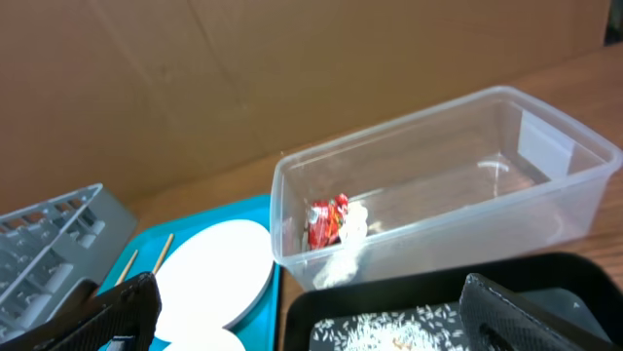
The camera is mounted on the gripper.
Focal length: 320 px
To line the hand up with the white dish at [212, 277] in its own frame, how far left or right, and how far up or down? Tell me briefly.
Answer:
Go 136 mm to the left and 242 mm down.
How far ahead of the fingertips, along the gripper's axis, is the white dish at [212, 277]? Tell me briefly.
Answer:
267 mm from the fingertips.
